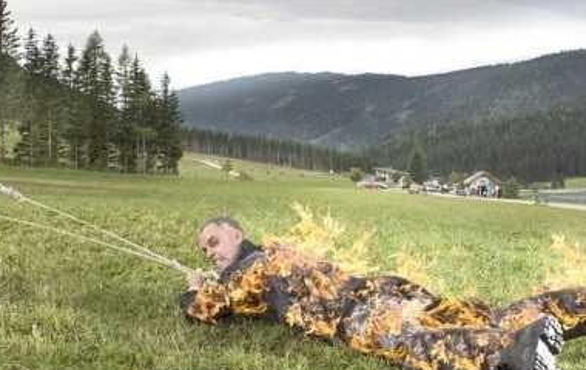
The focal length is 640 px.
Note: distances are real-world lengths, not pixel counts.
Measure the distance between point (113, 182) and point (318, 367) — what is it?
45585mm

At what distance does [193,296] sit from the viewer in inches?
310

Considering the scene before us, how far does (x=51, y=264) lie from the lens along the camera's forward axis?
37.8 ft

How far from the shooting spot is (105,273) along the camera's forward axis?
11.0 m

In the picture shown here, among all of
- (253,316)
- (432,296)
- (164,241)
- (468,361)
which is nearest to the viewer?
(468,361)

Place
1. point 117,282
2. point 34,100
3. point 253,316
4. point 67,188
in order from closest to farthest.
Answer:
point 253,316
point 117,282
point 67,188
point 34,100

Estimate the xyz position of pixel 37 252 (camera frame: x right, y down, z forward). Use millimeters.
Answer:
(-5194, 1370, 12672)

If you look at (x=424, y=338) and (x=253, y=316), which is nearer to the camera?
(x=424, y=338)

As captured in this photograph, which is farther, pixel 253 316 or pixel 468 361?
pixel 253 316

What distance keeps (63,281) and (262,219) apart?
11956 millimetres

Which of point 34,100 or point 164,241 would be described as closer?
point 164,241

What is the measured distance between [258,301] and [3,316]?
3.19 m

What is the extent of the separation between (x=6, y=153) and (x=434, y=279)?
252 ft

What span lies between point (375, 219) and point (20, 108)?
5929 cm

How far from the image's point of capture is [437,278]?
11.4m

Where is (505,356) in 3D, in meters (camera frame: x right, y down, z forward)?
(1.69, 1.37, 5.27)

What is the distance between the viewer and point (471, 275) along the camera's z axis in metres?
12.2

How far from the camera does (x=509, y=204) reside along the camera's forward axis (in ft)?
159

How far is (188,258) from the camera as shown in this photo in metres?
13.3

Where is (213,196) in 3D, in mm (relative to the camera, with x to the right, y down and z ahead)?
(-4579, 667, 36366)

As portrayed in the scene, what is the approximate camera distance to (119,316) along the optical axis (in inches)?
326

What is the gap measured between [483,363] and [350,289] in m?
1.75

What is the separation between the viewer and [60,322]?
7662mm
